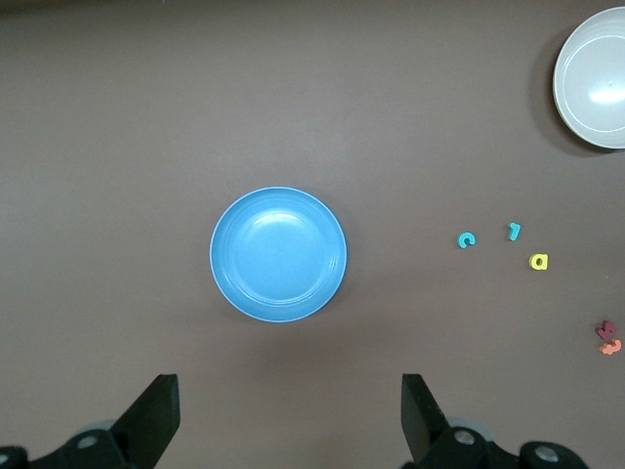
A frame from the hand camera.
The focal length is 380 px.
> Fingertips: closer than 34 in to the blue plate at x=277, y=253?
Yes.
